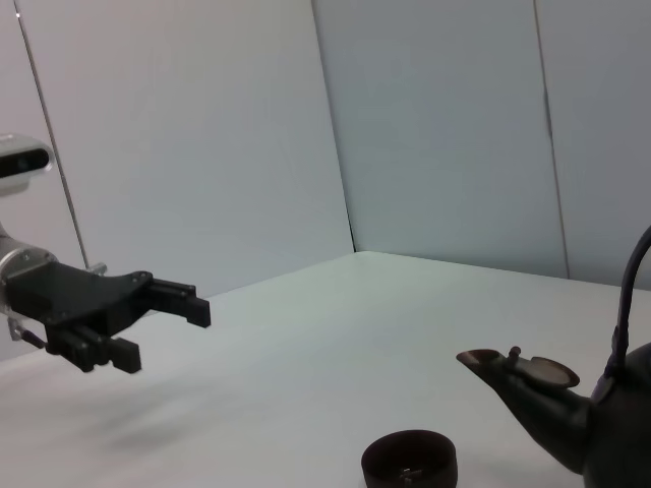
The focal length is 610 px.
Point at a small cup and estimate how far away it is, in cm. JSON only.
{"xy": [410, 458], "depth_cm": 36.5}
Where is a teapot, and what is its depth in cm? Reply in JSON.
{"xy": [597, 436], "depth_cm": 24.8}
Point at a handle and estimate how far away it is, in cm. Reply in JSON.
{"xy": [620, 336], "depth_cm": 25.7}
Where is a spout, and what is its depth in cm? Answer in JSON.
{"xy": [552, 414], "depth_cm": 26.3}
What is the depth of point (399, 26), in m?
0.786
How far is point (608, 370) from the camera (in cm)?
25.7
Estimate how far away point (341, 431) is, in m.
0.430
